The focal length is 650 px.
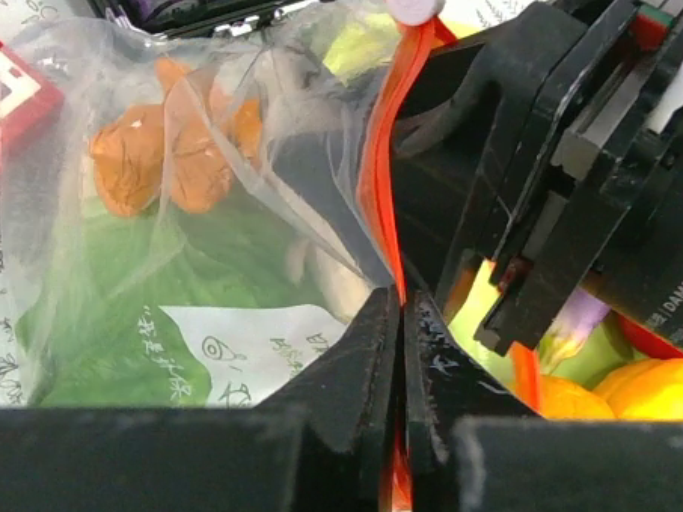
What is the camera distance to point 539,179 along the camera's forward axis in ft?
0.432

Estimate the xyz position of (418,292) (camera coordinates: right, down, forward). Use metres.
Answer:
(0.017, 0.008, 0.138)

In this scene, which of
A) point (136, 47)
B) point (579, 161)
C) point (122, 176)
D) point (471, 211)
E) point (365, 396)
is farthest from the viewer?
point (136, 47)

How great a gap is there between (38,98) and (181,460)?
31.2 cm

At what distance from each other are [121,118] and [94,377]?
115mm

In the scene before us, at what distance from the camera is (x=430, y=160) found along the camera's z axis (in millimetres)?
148

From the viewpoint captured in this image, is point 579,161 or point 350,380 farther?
point 579,161

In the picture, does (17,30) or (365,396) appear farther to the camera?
(17,30)

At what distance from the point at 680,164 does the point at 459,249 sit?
0.177 feet

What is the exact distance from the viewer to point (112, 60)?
1.047ft

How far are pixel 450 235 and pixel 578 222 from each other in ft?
0.108

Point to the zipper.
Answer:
[380,176]

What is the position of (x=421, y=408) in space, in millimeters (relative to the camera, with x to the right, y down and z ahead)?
(10, 19, 80)

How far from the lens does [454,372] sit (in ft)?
0.306

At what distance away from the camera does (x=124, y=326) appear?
0.286m

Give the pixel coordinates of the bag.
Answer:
(143,228)

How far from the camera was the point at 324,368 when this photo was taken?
0.318 ft

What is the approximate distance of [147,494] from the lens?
0.033 metres

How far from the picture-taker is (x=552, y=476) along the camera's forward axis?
32 millimetres
